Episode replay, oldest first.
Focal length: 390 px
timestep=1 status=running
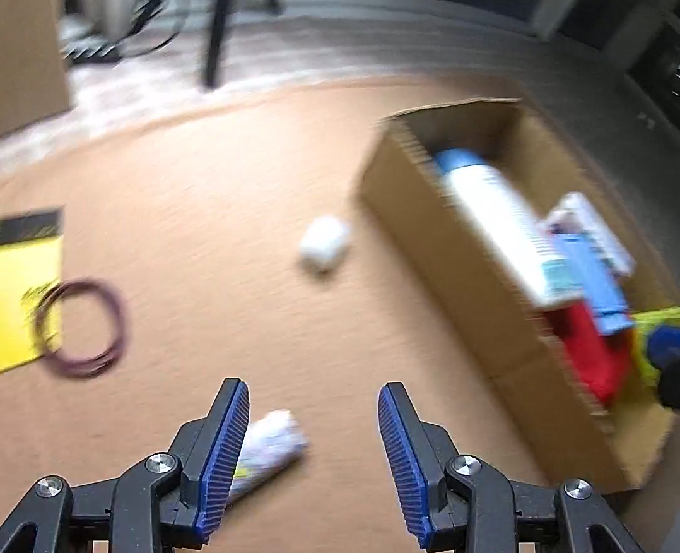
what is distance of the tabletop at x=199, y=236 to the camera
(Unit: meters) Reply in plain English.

Roughly 0.209 meters.

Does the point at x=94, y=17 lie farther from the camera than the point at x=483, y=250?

yes

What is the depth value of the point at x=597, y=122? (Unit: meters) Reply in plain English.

I'd say 0.551 meters.

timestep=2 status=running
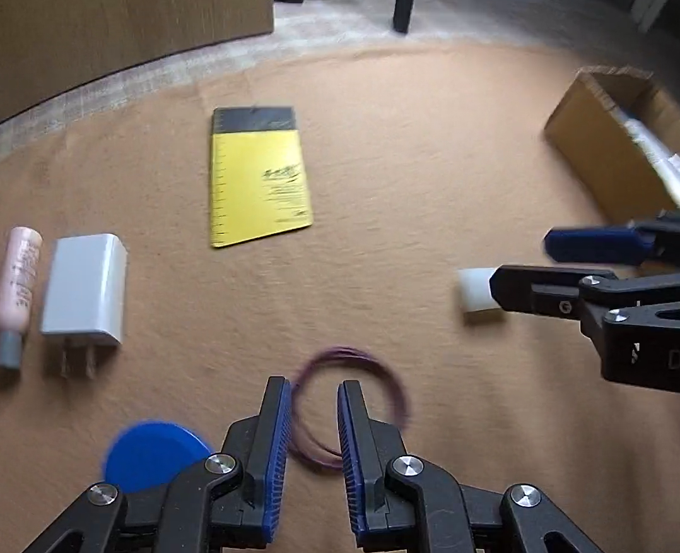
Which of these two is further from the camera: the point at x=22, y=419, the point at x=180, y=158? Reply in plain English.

Looks like the point at x=180, y=158.

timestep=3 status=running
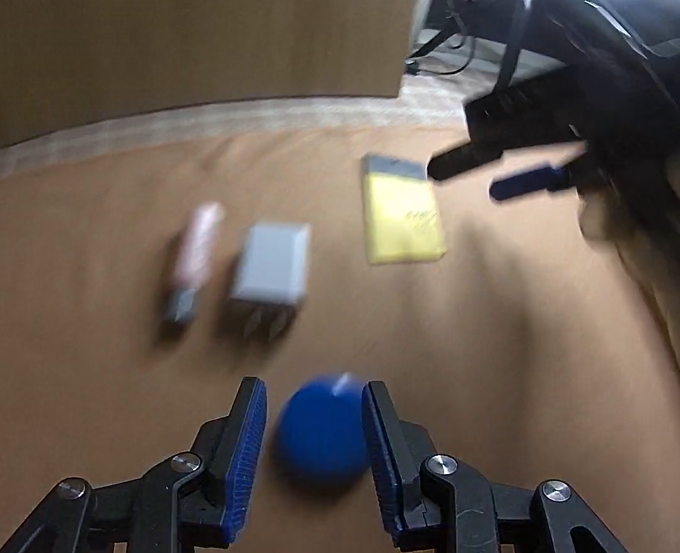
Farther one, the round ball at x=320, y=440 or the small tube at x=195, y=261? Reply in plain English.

The small tube is further.

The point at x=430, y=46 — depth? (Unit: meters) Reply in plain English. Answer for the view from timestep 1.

It's about 0.448 meters away.

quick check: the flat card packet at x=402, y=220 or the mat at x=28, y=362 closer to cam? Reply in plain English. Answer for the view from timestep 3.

The mat, it seems.

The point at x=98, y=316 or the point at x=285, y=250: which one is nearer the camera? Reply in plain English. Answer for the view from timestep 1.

Going with the point at x=98, y=316.

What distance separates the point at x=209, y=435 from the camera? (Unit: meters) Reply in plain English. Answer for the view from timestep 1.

About 0.086 meters from the camera.

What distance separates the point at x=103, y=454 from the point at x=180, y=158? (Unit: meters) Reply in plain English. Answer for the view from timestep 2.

0.159 meters

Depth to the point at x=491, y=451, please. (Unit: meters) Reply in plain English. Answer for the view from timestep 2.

It's about 0.155 meters away.

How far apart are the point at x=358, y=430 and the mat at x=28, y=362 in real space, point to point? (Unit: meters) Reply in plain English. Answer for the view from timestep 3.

roughly 0.179 meters

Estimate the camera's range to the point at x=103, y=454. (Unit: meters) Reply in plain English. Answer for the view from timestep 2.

Roughly 0.129 meters from the viewpoint.

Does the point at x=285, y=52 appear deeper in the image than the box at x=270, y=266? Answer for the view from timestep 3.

yes

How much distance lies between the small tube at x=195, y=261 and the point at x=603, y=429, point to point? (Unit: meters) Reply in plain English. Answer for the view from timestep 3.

Roughly 0.271 meters.

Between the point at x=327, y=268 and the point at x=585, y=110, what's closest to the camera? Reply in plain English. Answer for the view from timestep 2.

I'd say the point at x=327, y=268.

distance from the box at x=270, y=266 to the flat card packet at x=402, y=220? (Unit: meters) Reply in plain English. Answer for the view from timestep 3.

About 0.105 meters apart.

